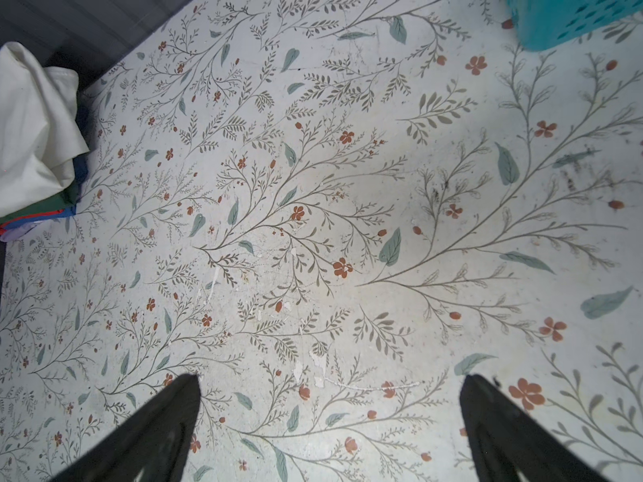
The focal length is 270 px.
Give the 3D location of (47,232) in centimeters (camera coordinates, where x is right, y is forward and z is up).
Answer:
(-51.8, 53.1, 1.5)

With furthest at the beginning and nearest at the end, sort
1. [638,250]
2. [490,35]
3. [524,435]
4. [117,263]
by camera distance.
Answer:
[117,263] > [490,35] > [638,250] > [524,435]

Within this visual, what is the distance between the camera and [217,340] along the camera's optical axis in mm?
315

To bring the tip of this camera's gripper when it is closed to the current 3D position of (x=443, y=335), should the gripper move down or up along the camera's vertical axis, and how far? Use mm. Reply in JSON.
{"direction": "down", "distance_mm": 23}

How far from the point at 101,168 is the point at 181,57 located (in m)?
0.228

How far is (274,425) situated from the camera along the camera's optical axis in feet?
0.885

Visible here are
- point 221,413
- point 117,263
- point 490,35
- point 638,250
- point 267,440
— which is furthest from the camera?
point 117,263

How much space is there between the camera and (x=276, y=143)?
31.8 centimetres

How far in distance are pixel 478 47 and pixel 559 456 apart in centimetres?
28.2

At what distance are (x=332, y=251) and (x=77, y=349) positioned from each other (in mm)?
442

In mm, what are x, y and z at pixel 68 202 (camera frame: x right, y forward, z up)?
(-430, 475, 62)

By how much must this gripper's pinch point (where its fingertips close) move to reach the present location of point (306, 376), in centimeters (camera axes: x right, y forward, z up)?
(-1.6, 16.7, -7.2)

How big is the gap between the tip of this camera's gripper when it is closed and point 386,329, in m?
0.152

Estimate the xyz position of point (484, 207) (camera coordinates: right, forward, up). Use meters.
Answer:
(0.132, 0.214, 0.026)

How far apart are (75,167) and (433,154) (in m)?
0.595

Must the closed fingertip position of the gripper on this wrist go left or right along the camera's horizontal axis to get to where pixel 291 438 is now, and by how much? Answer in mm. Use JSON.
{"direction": "left", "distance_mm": 31}

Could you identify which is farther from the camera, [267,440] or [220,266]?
[220,266]

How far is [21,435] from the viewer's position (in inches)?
18.39

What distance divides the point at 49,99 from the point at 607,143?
0.698 meters

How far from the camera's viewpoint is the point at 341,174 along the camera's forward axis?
0.902ft

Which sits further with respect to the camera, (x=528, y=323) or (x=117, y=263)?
(x=117, y=263)

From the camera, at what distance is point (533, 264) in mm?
195

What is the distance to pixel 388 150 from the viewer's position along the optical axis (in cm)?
25.6

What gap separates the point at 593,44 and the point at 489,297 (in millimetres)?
197

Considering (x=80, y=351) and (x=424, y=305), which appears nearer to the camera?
(x=424, y=305)

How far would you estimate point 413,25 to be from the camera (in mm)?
262

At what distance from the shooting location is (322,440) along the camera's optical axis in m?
0.247
